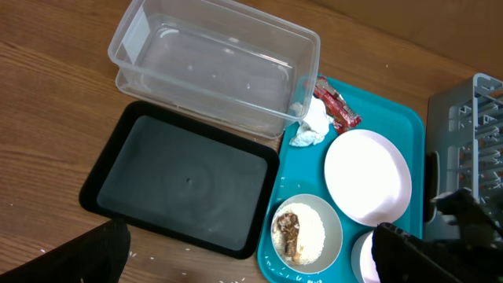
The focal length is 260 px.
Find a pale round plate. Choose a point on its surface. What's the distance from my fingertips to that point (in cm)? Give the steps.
Where the fingertips would meet: pixel (249, 232), depth ≈ 9.5 cm
Pale round plate: pixel (367, 174), depth ≈ 50.5 cm
Ahead = object depth - fingertip depth = 50.5 - 9.5 = 41.0 cm
Right of the fingertips ≈ 22.9 cm
Down from the fingertips ≈ 2.9 cm
Distance = √(ahead² + right² + down²) = √(41.0² + 22.9² + 2.9²) = 47.1 cm
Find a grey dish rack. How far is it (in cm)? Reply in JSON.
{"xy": [465, 108], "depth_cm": 51.1}
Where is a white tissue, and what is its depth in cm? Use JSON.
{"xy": [313, 130], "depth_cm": 48.1}
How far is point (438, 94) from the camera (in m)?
0.588
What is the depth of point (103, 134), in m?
0.425
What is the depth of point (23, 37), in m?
0.448
